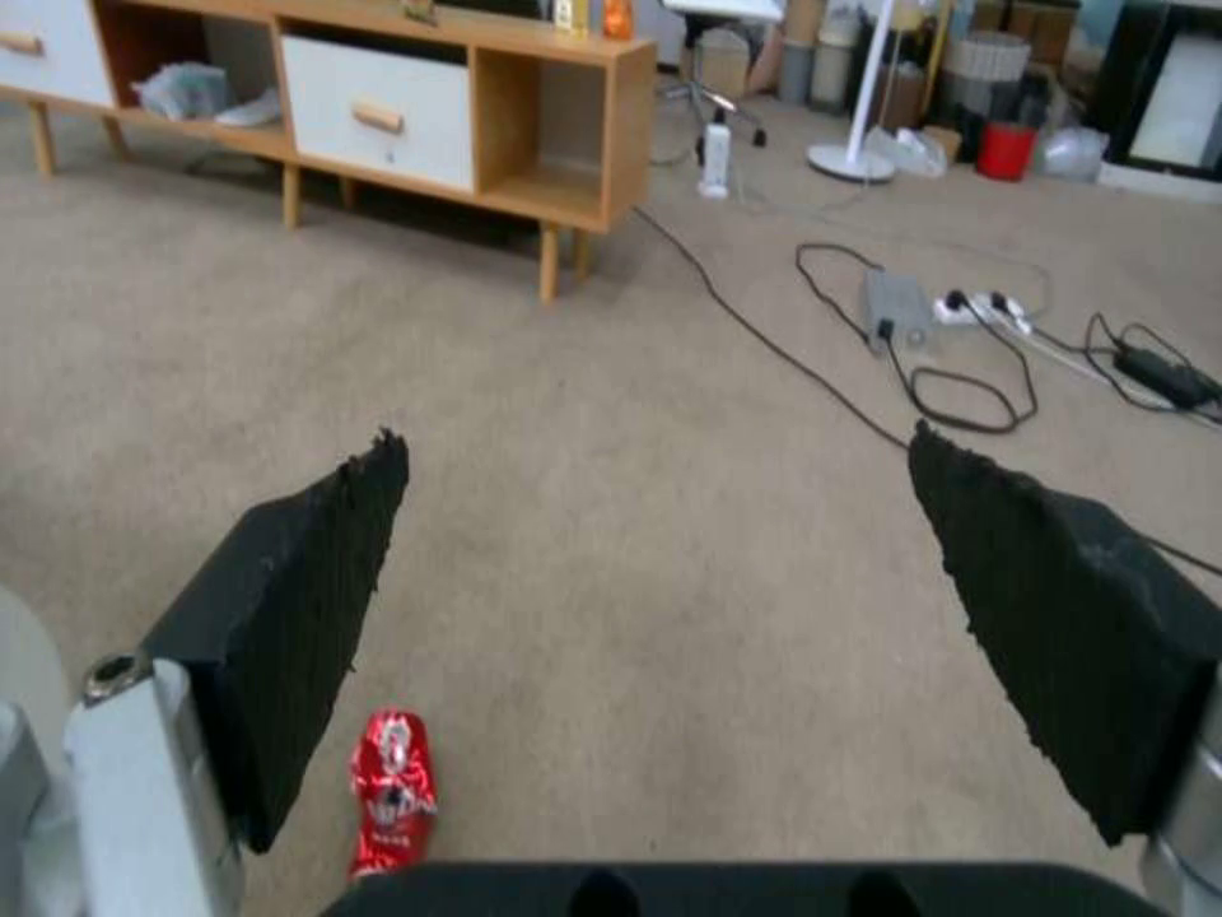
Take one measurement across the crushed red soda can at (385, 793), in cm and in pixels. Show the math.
Real span ≈ 7.0 cm
Opposite edges: (354, 793), (435, 794)
Span in the image = √((435 - 354)² + (794 - 793)²) = 81 px
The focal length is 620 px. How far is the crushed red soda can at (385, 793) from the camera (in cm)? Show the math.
Depth = focal length · real span / span in the image = 620 · 7.0 / 81 = 53.6 cm
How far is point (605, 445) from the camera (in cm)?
101.4
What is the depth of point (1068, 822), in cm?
62.7
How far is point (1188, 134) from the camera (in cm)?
259.1
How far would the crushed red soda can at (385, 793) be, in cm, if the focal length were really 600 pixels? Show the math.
Depth = focal length · real span / span in the image = 600 · 7.0 / 81 = 51.9 cm
